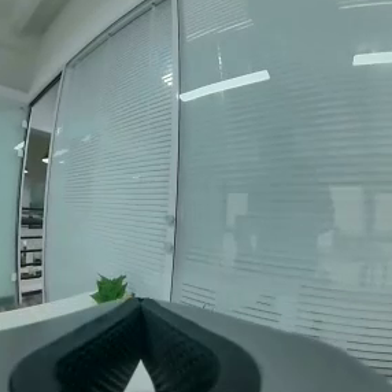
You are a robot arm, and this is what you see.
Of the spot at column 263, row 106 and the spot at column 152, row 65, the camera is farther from the spot at column 152, row 65.
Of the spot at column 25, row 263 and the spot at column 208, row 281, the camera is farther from the spot at column 25, row 263.
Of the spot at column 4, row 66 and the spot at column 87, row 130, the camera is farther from the spot at column 4, row 66.
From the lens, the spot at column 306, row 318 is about 51cm away.
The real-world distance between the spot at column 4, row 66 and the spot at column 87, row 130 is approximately 204cm.
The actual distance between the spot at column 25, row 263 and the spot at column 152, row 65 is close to 254cm.
